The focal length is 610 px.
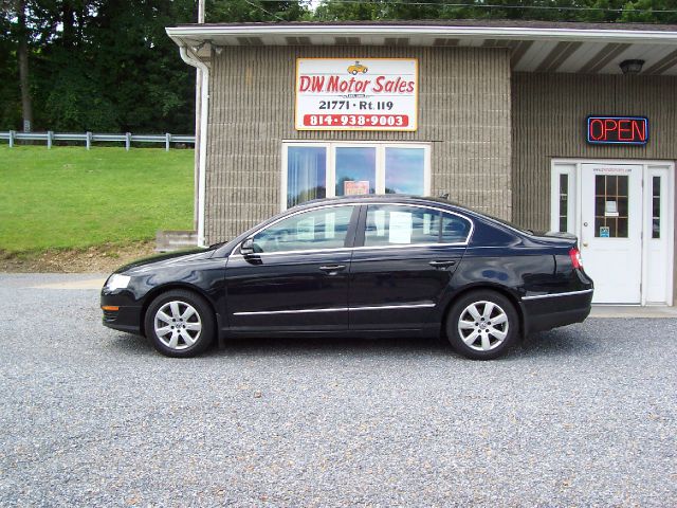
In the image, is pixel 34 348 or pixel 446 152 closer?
pixel 34 348

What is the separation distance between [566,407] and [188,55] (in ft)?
23.6

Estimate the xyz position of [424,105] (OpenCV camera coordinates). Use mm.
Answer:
(1236, -2132, 8820)

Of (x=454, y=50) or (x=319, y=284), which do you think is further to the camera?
(x=454, y=50)

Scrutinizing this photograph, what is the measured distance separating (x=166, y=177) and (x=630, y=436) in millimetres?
24467

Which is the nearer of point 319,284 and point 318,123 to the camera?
point 319,284

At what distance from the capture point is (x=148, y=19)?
44.0 meters

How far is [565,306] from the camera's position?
607cm

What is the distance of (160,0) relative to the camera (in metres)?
45.3

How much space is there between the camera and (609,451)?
3814mm

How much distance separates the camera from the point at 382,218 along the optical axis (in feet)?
20.6

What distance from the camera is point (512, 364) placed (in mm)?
5961

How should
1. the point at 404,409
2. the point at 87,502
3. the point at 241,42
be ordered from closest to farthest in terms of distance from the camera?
the point at 87,502, the point at 404,409, the point at 241,42

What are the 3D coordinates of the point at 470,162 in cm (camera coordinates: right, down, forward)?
(189, -131, 880)

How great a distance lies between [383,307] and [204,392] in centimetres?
195

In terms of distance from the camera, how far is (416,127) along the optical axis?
8.80 m

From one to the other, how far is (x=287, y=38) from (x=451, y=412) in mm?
5963

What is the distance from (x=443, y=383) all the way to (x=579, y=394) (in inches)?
42.6

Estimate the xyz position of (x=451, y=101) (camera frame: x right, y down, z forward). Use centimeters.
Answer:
(162, -219, 883)

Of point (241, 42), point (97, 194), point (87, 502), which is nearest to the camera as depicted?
point (87, 502)

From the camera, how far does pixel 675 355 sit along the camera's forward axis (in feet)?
20.8

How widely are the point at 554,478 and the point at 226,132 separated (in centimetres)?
682

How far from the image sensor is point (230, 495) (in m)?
3.23
